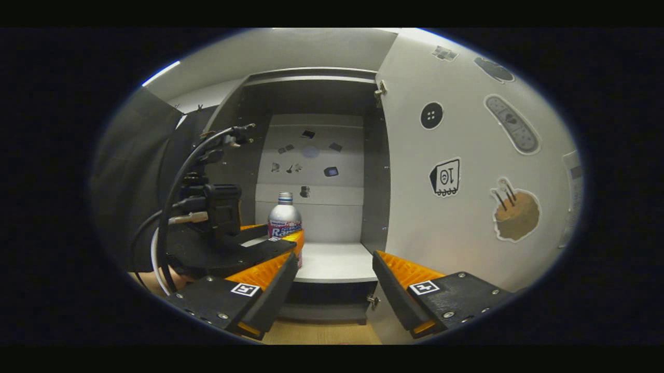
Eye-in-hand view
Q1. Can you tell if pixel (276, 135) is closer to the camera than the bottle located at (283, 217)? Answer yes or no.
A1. no

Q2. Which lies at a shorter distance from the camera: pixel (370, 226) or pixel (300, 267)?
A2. pixel (300, 267)

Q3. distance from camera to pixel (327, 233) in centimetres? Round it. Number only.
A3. 56

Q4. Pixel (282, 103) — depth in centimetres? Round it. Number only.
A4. 49

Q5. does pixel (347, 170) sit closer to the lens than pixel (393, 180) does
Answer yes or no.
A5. no

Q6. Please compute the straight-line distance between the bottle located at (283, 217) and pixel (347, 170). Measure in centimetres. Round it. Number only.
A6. 35

